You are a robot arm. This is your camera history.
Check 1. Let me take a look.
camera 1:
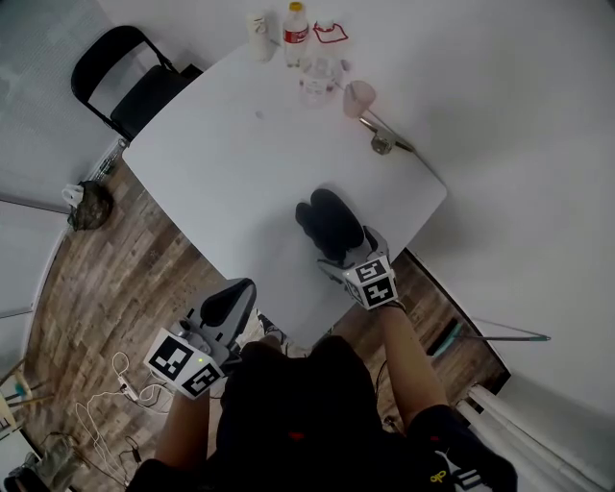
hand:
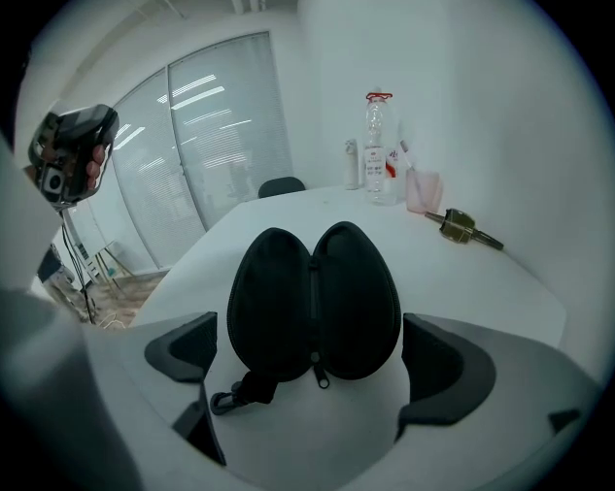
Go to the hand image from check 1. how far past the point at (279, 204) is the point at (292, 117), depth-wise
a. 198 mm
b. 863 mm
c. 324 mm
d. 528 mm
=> d
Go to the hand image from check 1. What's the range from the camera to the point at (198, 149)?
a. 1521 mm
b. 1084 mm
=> b
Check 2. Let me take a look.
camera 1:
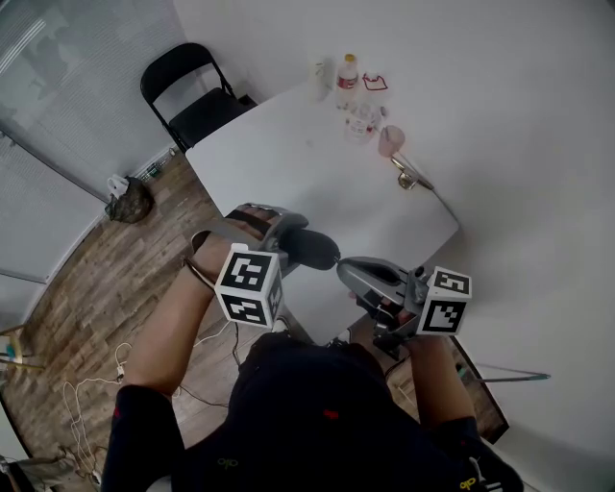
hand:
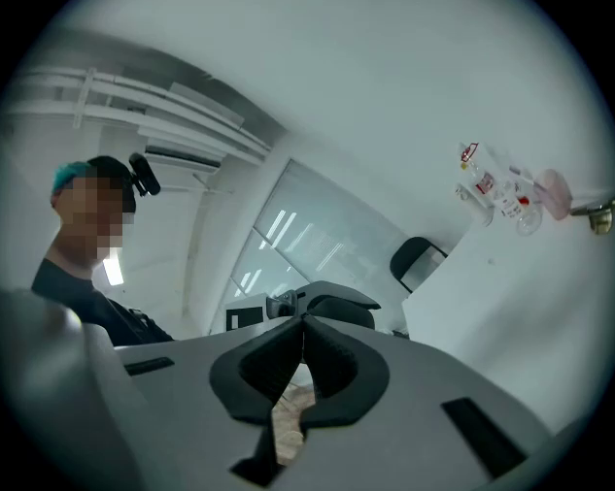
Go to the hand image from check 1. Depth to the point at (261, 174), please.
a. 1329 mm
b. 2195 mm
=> a
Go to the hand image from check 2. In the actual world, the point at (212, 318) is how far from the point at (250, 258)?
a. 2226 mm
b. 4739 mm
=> a
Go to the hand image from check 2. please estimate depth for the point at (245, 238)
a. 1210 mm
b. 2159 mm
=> b
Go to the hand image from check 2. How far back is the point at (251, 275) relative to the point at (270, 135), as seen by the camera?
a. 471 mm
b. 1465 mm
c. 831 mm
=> a
